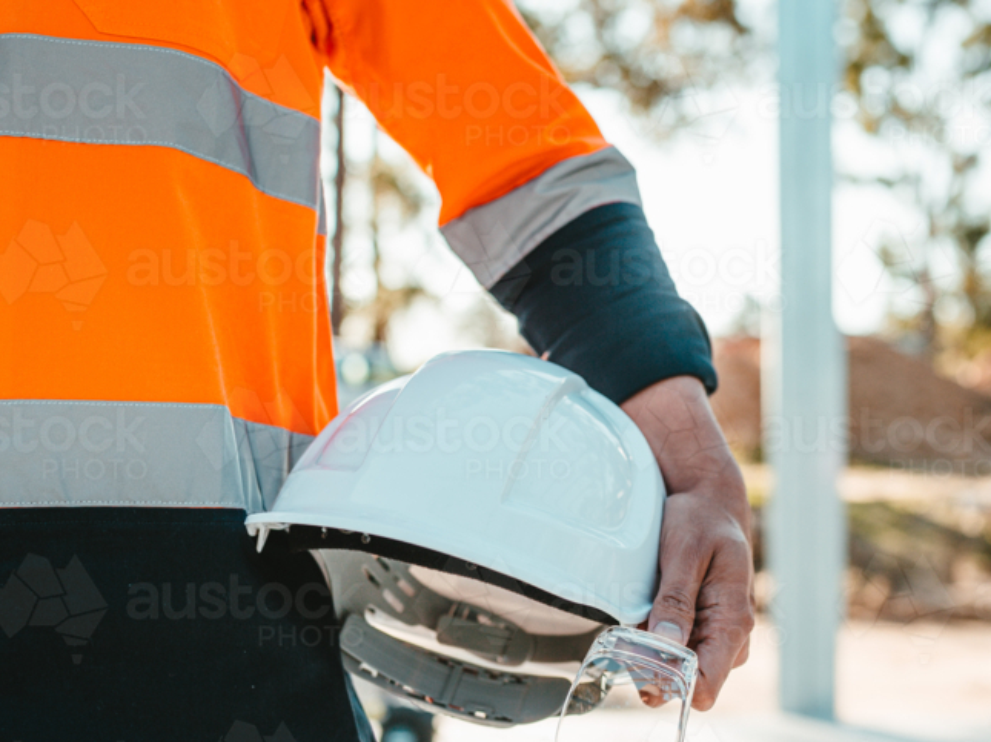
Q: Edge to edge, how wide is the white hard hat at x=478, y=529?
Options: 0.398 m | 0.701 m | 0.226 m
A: 0.226 m
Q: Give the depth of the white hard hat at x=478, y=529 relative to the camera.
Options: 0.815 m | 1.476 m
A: 0.815 m
